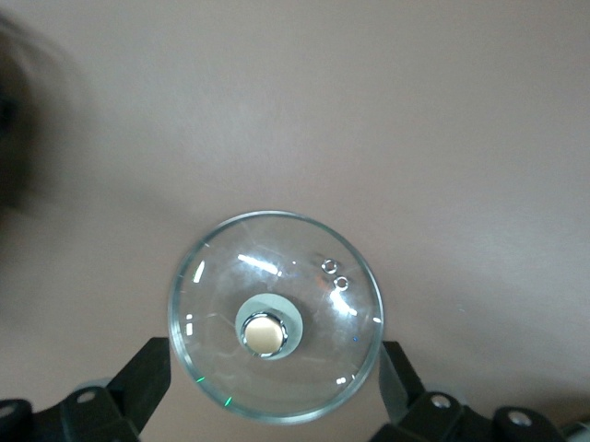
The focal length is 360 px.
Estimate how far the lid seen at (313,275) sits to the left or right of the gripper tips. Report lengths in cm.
Right 2.8cm
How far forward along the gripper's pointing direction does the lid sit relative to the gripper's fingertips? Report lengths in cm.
23.2cm
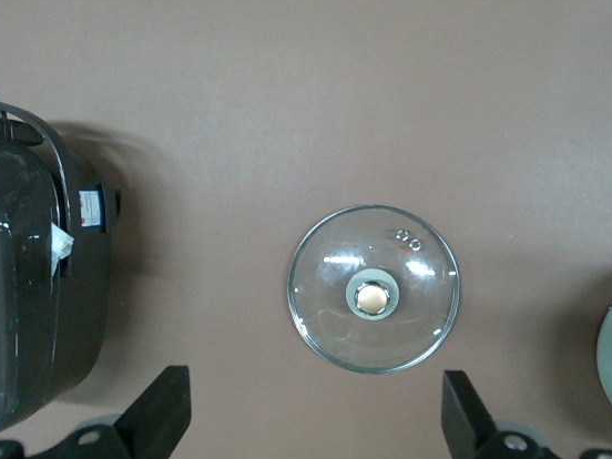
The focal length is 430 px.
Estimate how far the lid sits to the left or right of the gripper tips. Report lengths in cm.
Right 4.9cm
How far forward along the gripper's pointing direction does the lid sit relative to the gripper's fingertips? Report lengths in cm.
38.6cm
